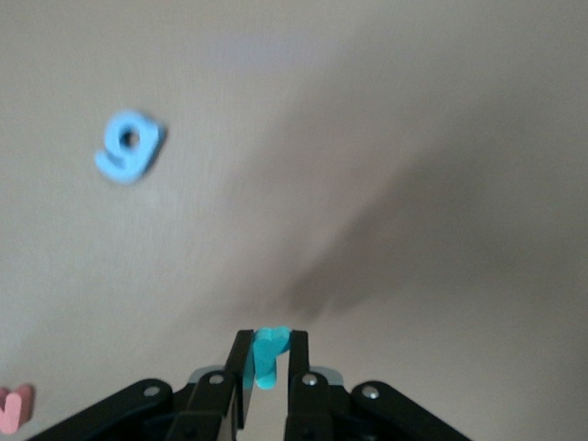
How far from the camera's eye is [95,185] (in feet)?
0.620

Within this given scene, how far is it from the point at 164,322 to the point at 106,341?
3.6cm

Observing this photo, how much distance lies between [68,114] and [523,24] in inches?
9.21

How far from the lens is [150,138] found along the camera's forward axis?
17.8 cm

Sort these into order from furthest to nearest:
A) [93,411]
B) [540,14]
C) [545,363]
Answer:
1. [545,363]
2. [540,14]
3. [93,411]

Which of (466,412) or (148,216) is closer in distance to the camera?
(148,216)

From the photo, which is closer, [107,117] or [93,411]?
[93,411]

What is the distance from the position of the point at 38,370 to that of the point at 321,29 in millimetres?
242

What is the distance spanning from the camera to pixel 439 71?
183mm

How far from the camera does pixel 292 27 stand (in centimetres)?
17.8

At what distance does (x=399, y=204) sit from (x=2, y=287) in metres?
0.220

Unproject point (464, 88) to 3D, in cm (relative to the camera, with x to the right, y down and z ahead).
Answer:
(8.8, -6.8, 18.4)

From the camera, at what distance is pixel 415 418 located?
0.097m

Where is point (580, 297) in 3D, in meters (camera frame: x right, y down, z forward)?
(0.165, 0.044, 0.204)

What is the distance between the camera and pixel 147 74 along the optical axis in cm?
18.1

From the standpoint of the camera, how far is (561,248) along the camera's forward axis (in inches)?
7.84

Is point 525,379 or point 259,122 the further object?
point 525,379

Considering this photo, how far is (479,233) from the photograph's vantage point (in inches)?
7.75

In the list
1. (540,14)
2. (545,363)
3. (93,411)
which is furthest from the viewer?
(545,363)

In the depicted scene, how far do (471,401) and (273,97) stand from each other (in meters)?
0.210

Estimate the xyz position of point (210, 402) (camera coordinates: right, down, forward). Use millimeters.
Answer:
(-25, 54, 106)

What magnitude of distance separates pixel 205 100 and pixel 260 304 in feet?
0.367

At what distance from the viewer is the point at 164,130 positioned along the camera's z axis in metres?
0.185
